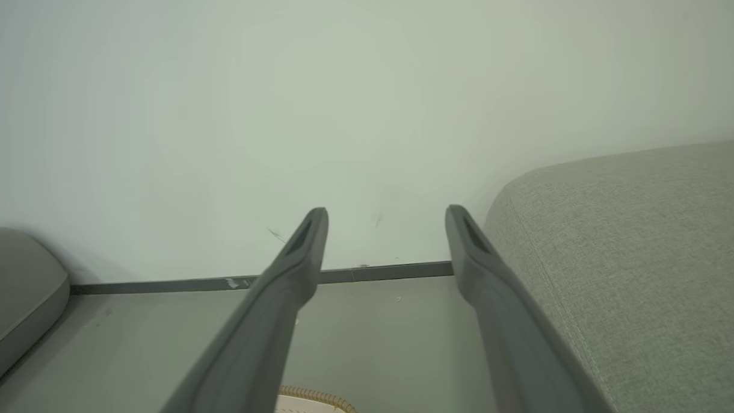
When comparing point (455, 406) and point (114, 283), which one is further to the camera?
point (114, 283)

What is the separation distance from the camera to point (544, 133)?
18.98 inches

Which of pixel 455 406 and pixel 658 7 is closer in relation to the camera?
pixel 658 7

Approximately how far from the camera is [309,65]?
472 mm

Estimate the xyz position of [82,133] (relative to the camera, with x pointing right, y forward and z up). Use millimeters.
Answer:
(-597, 603, 152)

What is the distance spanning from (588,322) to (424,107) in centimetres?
37.4

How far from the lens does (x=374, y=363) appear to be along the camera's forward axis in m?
0.567

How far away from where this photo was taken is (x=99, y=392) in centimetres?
63.7

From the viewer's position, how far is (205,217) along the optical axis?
0.695m

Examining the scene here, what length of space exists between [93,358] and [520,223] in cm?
102.2

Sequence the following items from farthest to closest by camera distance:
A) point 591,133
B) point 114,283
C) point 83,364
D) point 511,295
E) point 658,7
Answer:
point 114,283, point 83,364, point 591,133, point 658,7, point 511,295

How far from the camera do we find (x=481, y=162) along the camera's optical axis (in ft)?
1.734

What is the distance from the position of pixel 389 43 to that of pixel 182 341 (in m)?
0.802

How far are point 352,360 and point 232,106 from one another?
1.746ft

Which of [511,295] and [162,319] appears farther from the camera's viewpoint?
[162,319]

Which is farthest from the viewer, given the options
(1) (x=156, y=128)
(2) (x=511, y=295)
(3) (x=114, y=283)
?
(3) (x=114, y=283)

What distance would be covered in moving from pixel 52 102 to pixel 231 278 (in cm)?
54.3

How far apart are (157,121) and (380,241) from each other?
51.1 centimetres

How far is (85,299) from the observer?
93.9cm

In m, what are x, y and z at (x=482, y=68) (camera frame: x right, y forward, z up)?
(0.175, 0.439, 0.208)

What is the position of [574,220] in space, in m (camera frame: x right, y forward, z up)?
(0.211, 0.294, -0.014)

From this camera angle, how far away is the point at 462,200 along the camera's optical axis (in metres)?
0.578

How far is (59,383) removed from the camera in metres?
0.677
